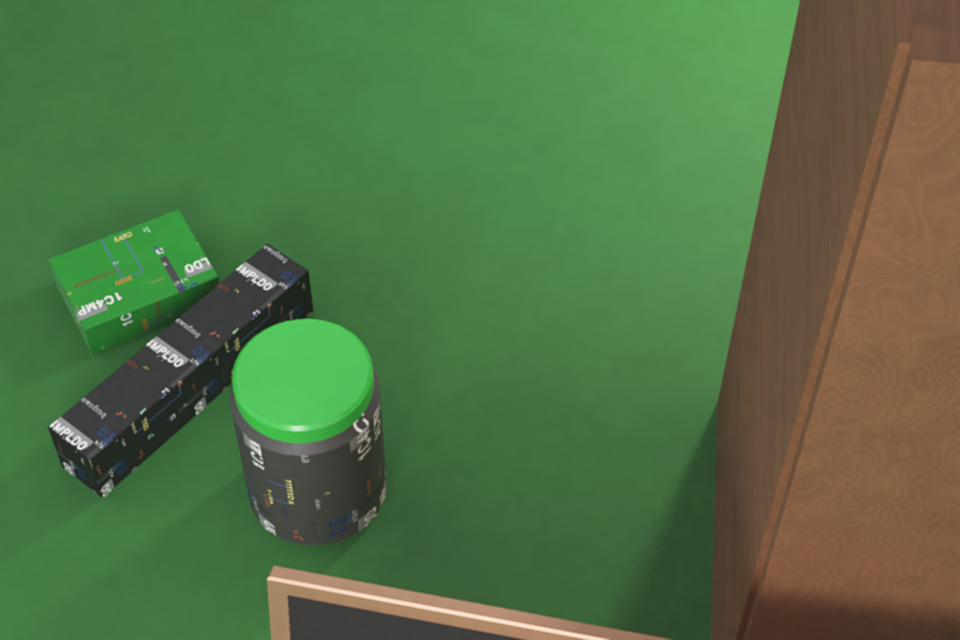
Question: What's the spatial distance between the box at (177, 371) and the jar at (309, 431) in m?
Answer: They're about 0.150 m apart.

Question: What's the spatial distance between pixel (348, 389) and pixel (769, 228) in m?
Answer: They're about 0.238 m apart.

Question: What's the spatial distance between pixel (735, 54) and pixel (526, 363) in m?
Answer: They're about 0.332 m apart.

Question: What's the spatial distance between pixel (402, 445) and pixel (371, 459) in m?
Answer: They're about 0.085 m apart.

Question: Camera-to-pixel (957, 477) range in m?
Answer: Its depth is about 0.638 m.

